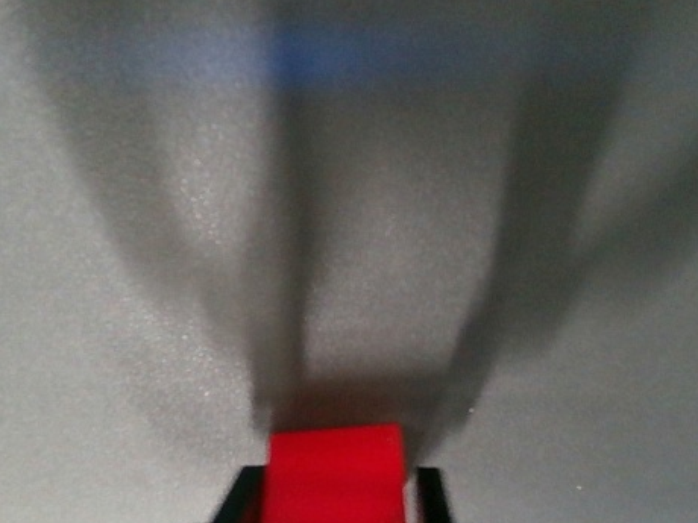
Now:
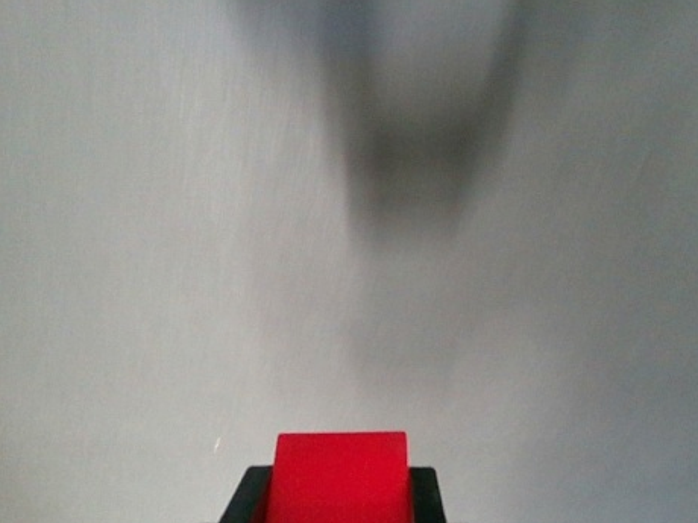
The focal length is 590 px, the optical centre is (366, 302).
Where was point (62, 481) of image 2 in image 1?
out of view
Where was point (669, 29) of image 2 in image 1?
out of view
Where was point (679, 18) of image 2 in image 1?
out of view
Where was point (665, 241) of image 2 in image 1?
out of view
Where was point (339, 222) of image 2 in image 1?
out of view
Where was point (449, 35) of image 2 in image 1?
out of view
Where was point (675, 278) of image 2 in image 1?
out of view
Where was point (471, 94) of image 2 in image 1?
out of view
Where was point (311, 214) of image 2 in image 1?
out of view
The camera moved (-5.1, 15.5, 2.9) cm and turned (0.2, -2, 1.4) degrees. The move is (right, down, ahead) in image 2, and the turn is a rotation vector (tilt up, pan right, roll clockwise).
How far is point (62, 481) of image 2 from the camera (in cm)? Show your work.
Same point in image 1: out of view, so can't triangulate
Estimated depth ≈ 30.4 cm
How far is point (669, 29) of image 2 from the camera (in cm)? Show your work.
Same point in image 1: out of view, so can't triangulate
Estimated depth ≈ 16.3 cm
